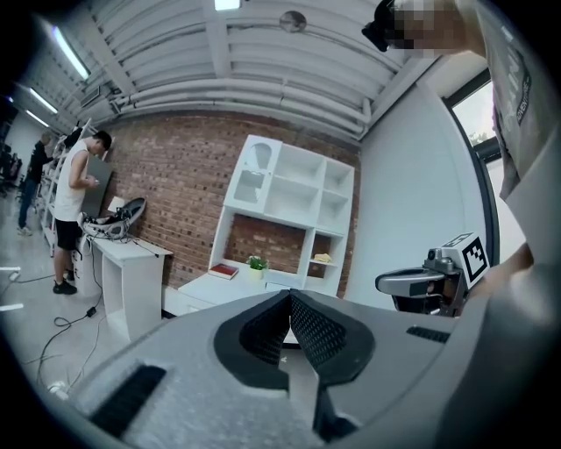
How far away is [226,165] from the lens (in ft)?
4.099

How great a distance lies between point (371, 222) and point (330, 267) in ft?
2.026

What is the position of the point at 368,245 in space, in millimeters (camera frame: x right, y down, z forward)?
(823, 202, 1159)

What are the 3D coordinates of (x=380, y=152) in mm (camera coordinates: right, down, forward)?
(1030, -771, 1123)

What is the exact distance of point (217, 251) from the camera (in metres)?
0.952

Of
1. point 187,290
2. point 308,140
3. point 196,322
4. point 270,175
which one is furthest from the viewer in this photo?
point 308,140

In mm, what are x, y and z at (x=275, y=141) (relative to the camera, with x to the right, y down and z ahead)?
(-70, -694, 1003)

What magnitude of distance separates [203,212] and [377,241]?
1.657 metres

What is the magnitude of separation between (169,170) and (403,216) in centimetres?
230.8

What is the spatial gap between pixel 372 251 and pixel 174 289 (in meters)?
1.989

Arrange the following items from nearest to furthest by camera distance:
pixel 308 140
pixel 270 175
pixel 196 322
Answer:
pixel 196 322 → pixel 270 175 → pixel 308 140

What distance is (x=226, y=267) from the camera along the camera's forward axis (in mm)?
1019

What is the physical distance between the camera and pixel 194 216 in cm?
116.0

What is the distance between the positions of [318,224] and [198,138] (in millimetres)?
1664

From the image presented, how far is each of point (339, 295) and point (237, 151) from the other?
1.917 metres

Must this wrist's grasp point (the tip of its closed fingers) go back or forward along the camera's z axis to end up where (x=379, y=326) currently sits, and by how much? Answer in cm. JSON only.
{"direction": "back", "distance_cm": 6.1}

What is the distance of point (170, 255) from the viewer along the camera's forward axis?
1.084 m

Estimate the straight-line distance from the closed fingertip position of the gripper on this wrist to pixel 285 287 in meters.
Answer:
0.760

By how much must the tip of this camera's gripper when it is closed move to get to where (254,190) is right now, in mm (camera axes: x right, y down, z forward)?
(-224, -301, 835)

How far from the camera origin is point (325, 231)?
98.9 centimetres

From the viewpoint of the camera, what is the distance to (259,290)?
0.794 metres

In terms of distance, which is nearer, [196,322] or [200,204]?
[196,322]

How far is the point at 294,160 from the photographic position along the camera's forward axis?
3.960 ft

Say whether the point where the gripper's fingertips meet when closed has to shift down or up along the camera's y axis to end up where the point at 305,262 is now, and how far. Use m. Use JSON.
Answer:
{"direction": "down", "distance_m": 0.243}

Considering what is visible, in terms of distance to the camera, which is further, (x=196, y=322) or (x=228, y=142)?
(x=228, y=142)

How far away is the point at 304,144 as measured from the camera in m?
1.387

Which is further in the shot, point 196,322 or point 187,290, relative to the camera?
point 187,290
